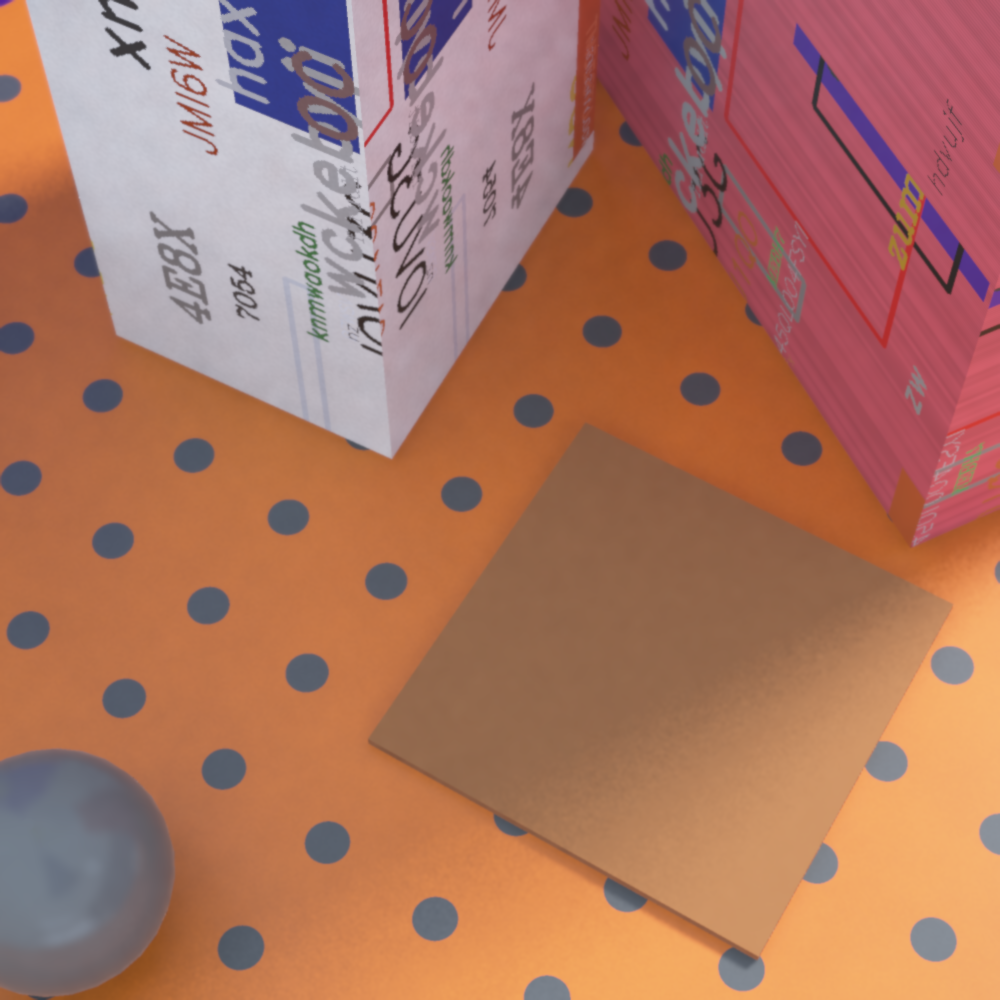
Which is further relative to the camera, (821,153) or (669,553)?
(669,553)

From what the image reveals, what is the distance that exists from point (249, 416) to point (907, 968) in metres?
0.174

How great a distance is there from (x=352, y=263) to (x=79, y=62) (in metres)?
0.060

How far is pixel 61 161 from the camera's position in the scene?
1.592 feet

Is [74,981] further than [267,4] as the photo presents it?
Yes

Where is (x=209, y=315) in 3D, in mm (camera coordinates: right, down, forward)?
(-59, -37, 432)

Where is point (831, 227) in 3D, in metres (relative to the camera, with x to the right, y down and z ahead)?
(0.063, -0.052, 0.408)

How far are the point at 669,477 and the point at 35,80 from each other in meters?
0.180

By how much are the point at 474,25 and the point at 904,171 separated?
81 millimetres

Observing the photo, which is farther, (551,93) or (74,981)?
(551,93)

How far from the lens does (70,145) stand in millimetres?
405

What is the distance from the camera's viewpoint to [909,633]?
0.420 metres

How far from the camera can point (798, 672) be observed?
41.6 centimetres

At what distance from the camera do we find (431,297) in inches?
16.67

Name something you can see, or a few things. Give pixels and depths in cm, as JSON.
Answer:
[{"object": "tile", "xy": [665, 685], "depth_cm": 41.5}]

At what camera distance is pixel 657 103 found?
46.7 centimetres

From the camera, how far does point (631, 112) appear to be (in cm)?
48.4

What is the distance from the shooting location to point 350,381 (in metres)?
0.425
